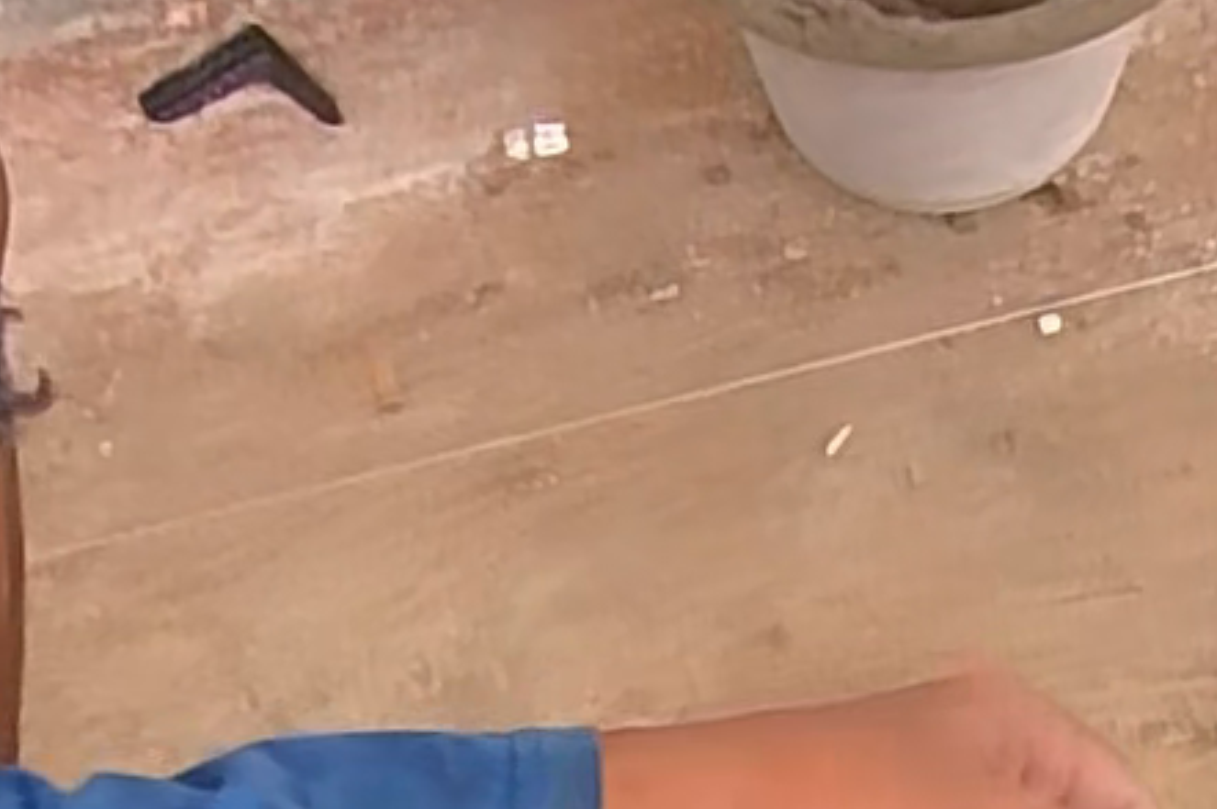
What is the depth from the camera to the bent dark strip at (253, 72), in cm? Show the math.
Edges: (136, 103), (340, 104)
Actual span parallel to the image plane: about 10.7 cm
Apparent span = sqrt((340 - 136)^2 + (104 - 103)^2) = 204 px
Focal length: about 1610 px
Depth = focal length * actual span / apparent span = 1610 * 10.7 / 204 = 84.4 cm
